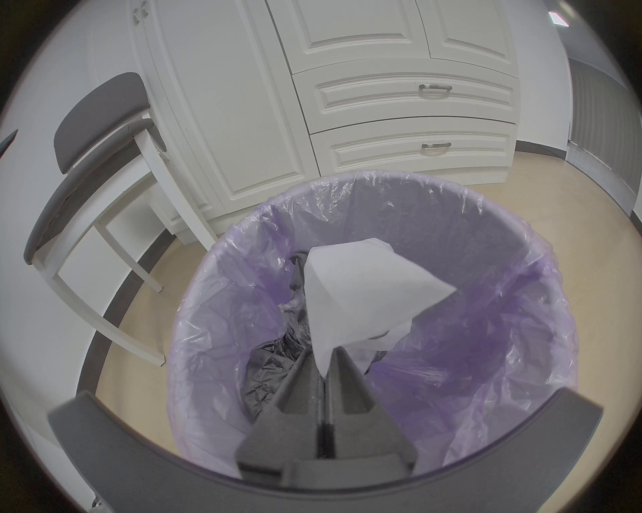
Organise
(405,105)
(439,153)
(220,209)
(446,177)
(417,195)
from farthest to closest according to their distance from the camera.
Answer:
1. (220,209)
2. (446,177)
3. (439,153)
4. (405,105)
5. (417,195)

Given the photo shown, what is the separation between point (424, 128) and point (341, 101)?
0.265 m

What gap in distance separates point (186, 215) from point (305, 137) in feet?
1.289

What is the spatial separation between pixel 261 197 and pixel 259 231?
52.3cm

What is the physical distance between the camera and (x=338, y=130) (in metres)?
0.437

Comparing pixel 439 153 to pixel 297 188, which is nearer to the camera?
pixel 297 188

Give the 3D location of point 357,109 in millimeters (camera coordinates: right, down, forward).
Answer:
(102, -415, 390)

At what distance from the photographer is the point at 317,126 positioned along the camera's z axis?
43.1 cm

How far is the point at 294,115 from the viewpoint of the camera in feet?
1.336

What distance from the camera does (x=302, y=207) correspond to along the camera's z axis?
0.154 metres

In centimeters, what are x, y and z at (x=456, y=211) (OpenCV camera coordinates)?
(10.9, -3.6, 11.6)

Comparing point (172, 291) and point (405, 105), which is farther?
point (172, 291)

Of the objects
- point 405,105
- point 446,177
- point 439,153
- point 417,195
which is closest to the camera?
point 417,195

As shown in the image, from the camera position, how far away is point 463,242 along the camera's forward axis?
4.69 inches

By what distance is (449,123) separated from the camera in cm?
38.0

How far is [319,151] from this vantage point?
0.487m

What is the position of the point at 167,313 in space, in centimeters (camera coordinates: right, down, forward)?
(-52.5, 19.1, 45.0)

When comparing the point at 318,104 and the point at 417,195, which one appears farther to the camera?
the point at 318,104

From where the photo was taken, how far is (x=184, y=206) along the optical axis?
0.258m

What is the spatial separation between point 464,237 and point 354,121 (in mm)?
480

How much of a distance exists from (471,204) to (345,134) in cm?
47.2

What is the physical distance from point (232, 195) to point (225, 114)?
28.4 centimetres

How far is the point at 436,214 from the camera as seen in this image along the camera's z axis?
12.9 cm
